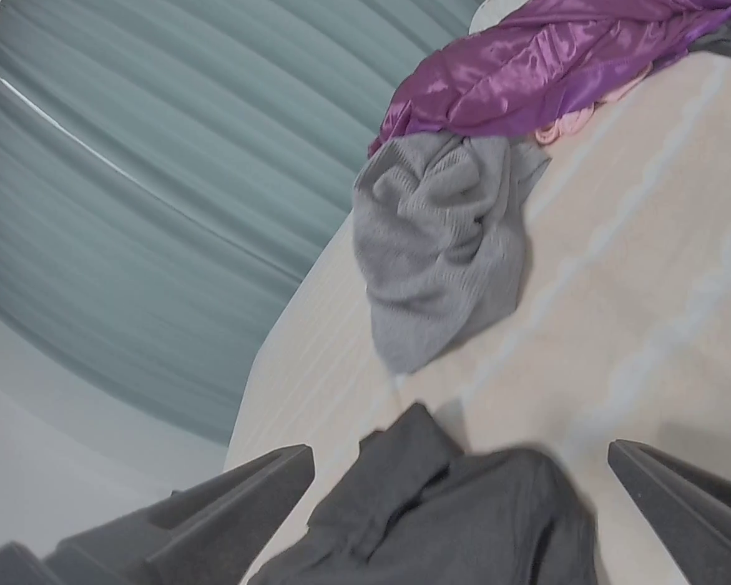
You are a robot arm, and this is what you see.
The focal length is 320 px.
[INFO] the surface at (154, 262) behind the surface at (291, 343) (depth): 0.79 metres.
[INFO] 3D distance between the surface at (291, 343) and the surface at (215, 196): 0.99 metres.
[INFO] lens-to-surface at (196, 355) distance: 1.94 metres.
